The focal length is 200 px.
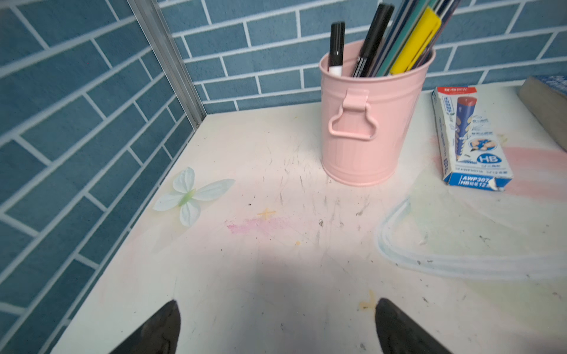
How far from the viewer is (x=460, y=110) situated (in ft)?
0.890

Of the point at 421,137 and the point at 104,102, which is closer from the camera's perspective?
the point at 421,137

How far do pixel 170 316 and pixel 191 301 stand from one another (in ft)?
0.429

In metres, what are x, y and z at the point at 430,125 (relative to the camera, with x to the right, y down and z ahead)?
(0.220, -0.086, 0.285)

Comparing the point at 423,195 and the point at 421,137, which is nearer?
the point at 423,195

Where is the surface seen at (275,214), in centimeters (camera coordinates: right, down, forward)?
(-0.2, 3.0, 24.2)

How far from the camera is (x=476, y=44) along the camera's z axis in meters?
0.322

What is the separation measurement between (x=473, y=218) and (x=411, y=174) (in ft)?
0.227

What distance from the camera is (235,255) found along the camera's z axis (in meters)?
0.219

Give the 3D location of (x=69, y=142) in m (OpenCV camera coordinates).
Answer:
(-0.267, -0.057, 0.255)

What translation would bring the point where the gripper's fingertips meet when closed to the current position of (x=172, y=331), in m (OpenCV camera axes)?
(-0.045, 0.007, -0.010)

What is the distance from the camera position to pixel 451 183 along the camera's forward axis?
0.707 feet

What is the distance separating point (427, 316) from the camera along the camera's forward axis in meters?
0.152

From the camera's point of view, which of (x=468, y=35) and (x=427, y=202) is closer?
(x=427, y=202)

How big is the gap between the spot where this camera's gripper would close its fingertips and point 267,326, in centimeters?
9.6

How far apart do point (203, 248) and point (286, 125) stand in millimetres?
237

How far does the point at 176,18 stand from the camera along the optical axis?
0.369 metres

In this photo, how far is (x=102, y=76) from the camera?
11.59 inches

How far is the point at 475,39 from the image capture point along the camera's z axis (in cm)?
31.8

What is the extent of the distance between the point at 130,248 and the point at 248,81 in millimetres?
359

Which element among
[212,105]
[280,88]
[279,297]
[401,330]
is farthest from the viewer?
[212,105]

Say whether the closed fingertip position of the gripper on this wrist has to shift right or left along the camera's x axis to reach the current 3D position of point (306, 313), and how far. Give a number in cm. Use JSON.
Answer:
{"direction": "right", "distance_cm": 2.5}

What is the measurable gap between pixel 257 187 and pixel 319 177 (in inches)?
3.35

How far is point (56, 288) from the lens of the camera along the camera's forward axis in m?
0.245

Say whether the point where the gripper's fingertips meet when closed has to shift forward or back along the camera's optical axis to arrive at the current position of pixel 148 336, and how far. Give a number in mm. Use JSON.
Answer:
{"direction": "back", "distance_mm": 25}

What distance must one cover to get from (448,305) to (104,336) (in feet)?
1.010

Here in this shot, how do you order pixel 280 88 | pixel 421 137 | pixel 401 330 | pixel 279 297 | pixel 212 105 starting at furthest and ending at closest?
1. pixel 212 105
2. pixel 280 88
3. pixel 421 137
4. pixel 279 297
5. pixel 401 330
